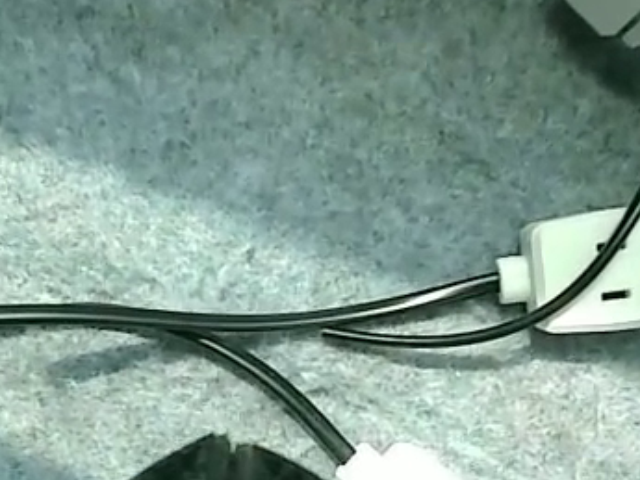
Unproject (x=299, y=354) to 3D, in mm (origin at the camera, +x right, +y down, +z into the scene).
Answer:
(-5, 28, 199)

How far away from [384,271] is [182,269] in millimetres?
48

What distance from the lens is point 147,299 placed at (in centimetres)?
19.8

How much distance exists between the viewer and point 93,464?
0.202m

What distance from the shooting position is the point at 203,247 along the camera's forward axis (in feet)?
0.643

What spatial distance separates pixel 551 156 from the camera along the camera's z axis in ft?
0.635

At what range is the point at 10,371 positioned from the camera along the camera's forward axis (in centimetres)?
20.0

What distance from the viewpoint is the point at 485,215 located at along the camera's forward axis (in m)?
0.195

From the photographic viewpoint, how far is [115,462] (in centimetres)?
20.2

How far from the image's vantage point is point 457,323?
0.198m

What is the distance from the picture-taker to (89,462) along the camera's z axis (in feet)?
0.664

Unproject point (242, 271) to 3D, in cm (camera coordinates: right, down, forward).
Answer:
(-1.8, 0.7, 19.7)

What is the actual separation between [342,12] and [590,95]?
0.058 m

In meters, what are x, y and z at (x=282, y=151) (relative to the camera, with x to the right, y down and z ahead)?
(-0.009, -0.020, 0.193)

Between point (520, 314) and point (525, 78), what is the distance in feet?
0.175

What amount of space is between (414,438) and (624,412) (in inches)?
1.98

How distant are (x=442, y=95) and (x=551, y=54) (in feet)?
0.083
